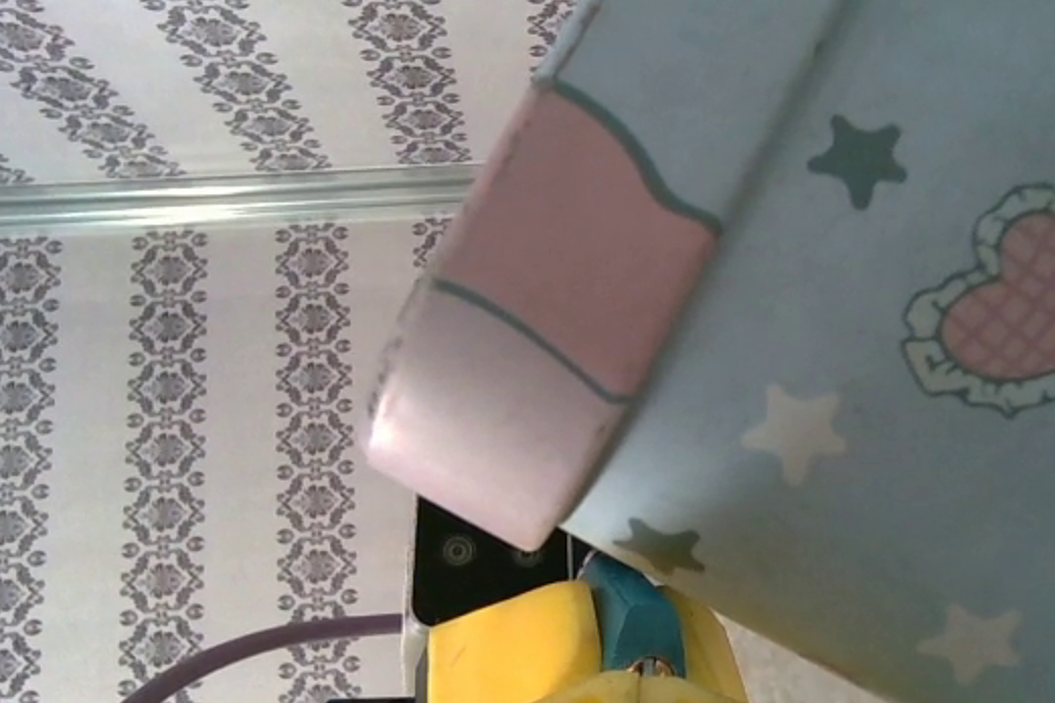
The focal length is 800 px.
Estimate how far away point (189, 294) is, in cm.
76.8
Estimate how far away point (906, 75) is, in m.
0.07
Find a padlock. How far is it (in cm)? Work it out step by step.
Location: (642, 618)
Edges: (603, 623), (673, 604)
Apparent size = √((673 - 603)² + (623 - 604)²) = 73 px
True size ≈ 1.1 cm
Depth = focal length × true size / apparent size = 800 × 1.1 / 73 = 12.1 cm
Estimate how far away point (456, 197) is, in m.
0.80
